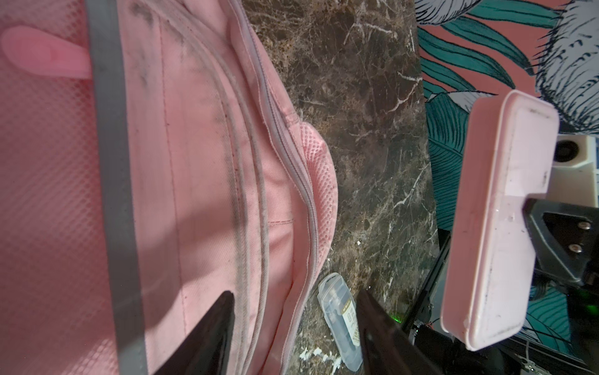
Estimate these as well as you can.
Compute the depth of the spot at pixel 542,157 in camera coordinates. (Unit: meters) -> 0.178
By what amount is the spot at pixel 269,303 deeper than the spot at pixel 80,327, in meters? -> 0.080
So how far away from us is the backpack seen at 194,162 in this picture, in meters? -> 0.103
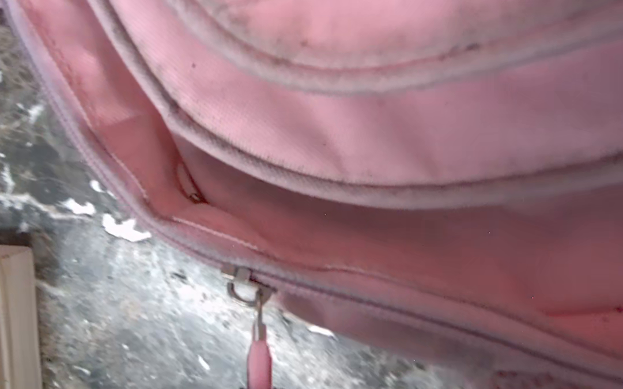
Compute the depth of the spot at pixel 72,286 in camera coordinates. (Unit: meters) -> 0.154
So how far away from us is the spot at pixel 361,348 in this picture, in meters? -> 0.150
